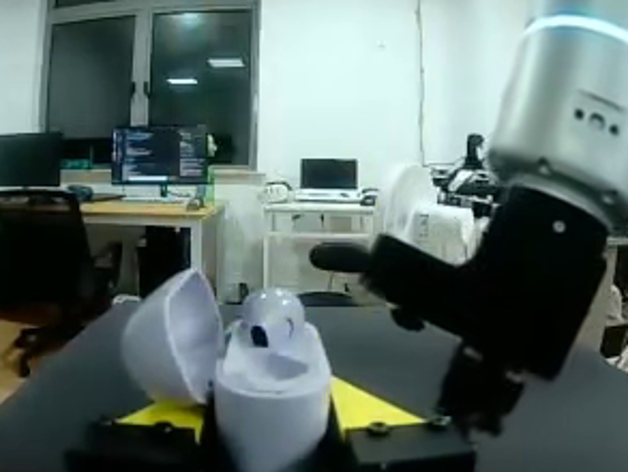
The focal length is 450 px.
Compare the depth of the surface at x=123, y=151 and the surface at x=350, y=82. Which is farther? the surface at x=350, y=82
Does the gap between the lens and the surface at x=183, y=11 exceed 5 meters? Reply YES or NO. NO
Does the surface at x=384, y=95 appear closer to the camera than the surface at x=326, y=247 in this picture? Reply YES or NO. NO
